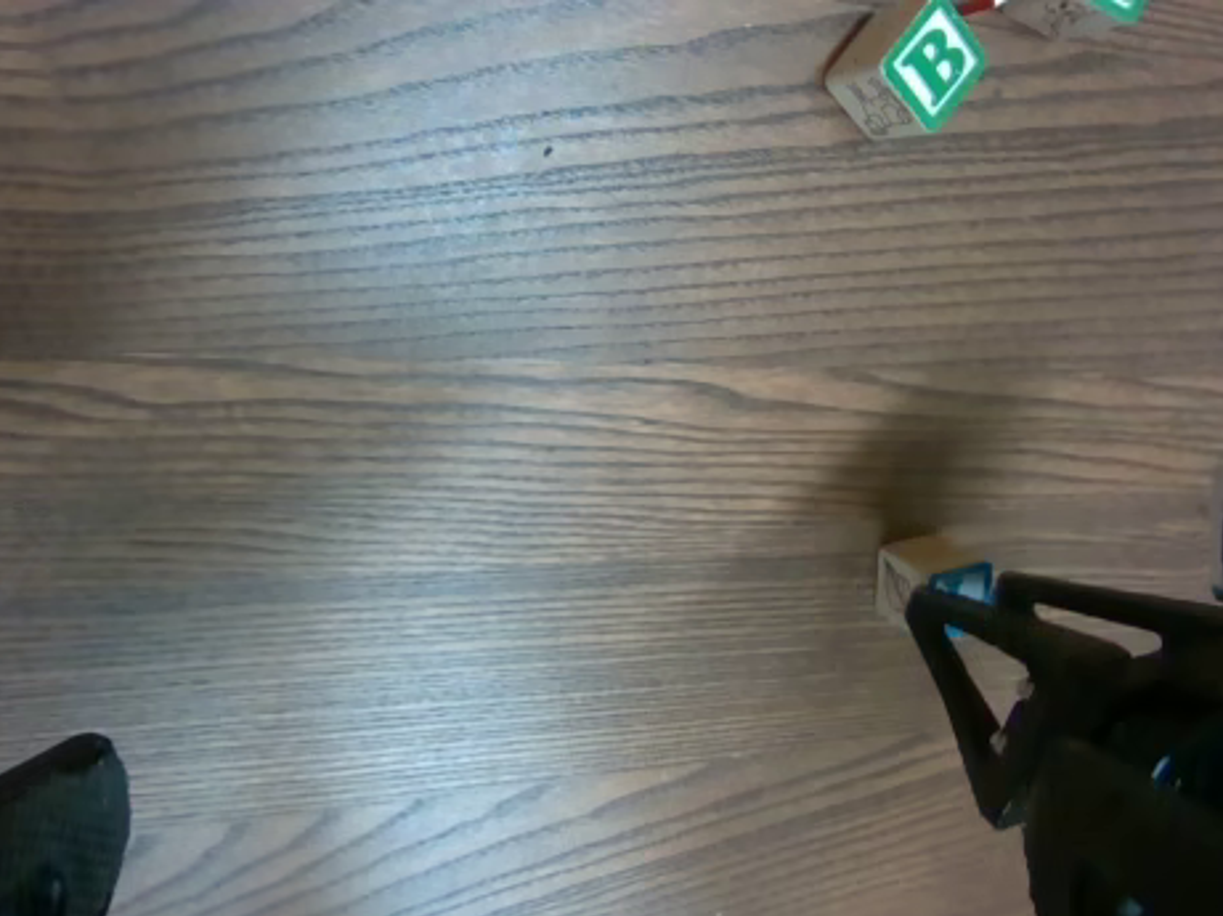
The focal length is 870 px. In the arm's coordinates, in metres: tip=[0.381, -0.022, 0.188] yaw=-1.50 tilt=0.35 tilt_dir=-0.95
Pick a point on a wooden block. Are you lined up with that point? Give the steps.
Wooden block: pixel (921, 558)
Spot straight below the gripper: (378, 423)
Offset right in the picture ≈ 0.203 m
Offset up in the picture ≈ -0.061 m
Picture right, in the arm's axes = (cos(yaw), sin(yaw)) = (cos(-1.50), sin(-1.50)) = (0.071, -0.997)
Picture up, in the arm's axes = (-sin(yaw), cos(yaw)) = (0.997, 0.071)
Move = offset right × picture right + offset up × picture up = 0.203 × (0.071, -0.997) + (-0.061) × (0.997, 0.071) = (-0.046, -0.207) m
Goal = tip + move = (0.381, -0.022) + (-0.046, -0.207) = (0.335, -0.229) m
Distance to move = √((-0.046)² + (-0.207)²) = 0.212 m
Lined up (within 0.02 m)? 0.212 ≥ 0.02, so no
